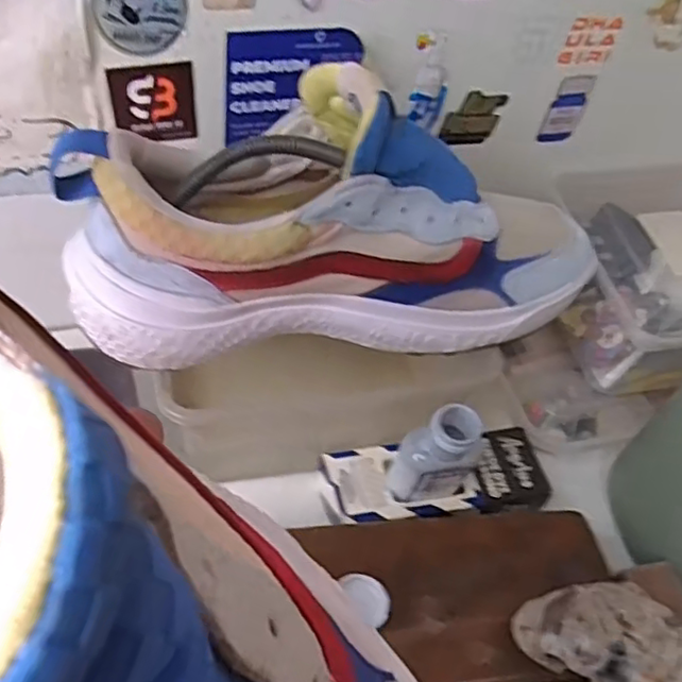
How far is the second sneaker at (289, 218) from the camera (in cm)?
35.5
